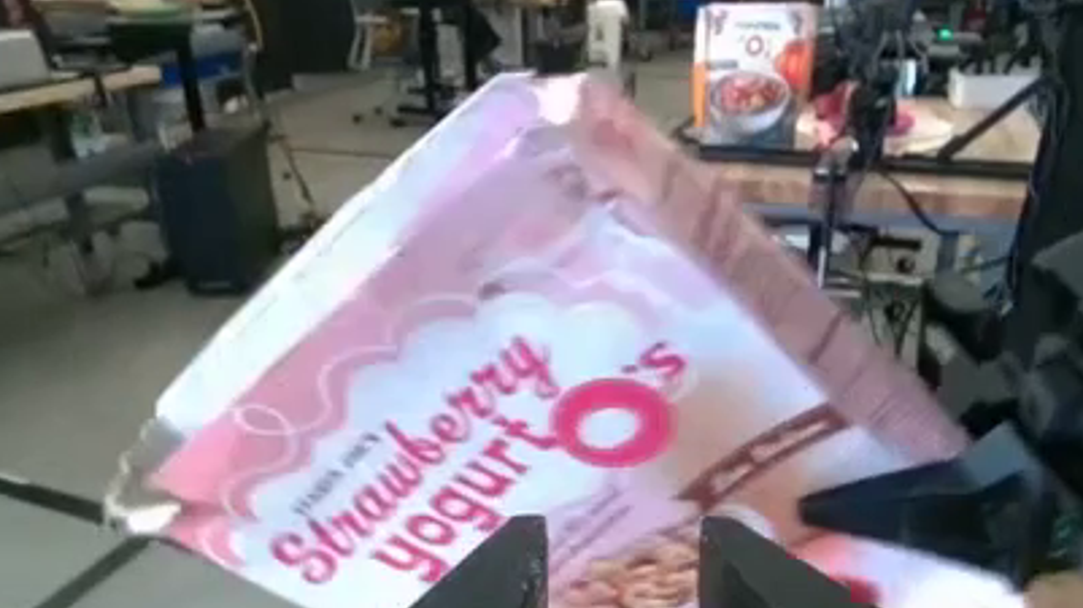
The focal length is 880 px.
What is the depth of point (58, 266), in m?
3.837
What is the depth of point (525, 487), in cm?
28.7
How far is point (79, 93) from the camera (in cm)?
338.5
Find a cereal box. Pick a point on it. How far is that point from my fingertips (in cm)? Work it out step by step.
Where the fingertips would meet: pixel (635, 557), depth ≈ 11.0 cm
Cereal box: pixel (754, 36), depth ≈ 180.3 cm
Ahead = object depth − fingertip depth = 180.3 − 11.0 = 169.3 cm
Right of the fingertips ≈ 40.6 cm
Down from the fingertips ≈ -78.0 cm
Total distance = √(ahead² + right² + down²) = √(169.3² + 40.6² + (-78.0)²) = 190.8 cm
